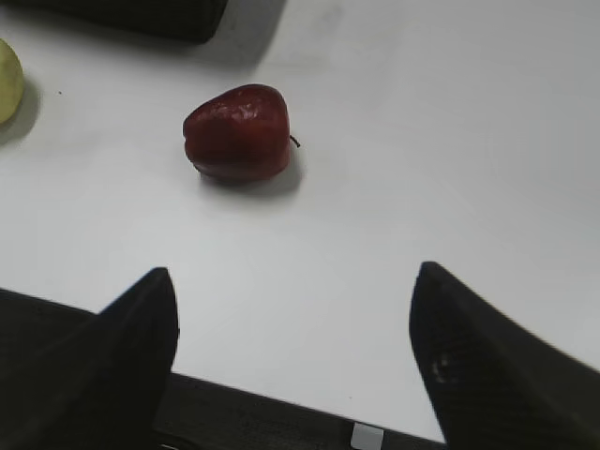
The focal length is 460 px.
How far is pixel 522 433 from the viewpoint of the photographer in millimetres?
68

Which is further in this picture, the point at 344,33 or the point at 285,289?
the point at 344,33

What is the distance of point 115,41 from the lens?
0.434 m

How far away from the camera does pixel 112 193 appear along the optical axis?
361mm

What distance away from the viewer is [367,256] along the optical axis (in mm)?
347

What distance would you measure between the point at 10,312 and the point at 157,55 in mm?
249

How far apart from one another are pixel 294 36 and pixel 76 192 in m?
0.245

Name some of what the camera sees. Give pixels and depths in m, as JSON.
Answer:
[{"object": "red apple", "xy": [237, 132], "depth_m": 0.321}]

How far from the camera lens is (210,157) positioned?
0.334 m

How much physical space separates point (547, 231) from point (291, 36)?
28.7 centimetres

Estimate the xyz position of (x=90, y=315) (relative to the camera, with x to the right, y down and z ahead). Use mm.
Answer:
(-144, 73, 316)

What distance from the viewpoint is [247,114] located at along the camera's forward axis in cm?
32.2

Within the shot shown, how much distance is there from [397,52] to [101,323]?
415mm

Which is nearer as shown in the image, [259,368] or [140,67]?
[259,368]

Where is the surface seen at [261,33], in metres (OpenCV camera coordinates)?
(-0.040, -0.169, 0.448)

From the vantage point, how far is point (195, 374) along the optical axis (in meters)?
0.302

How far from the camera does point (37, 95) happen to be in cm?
40.1

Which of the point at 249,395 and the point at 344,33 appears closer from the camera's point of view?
the point at 249,395
